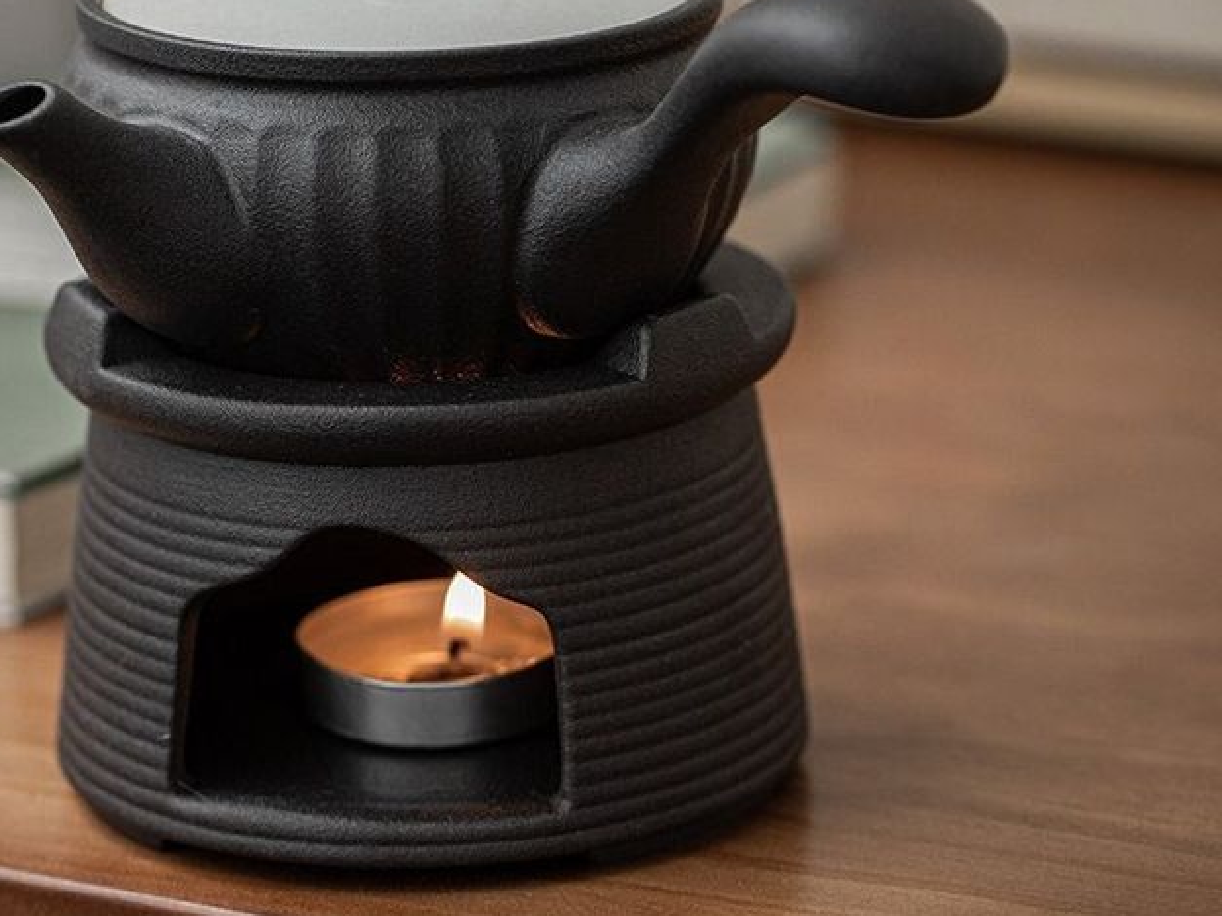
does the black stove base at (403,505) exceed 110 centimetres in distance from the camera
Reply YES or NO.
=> NO
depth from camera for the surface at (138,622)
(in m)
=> Somewhere near 0.60 metres.
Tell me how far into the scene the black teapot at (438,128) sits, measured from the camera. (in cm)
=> The depth is 57 centimetres.
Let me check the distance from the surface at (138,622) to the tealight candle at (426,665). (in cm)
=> Roughly 6 centimetres in a straight line.
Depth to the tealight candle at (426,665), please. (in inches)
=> Estimated at 25 inches.
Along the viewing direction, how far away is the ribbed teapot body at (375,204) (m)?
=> Roughly 0.57 metres.
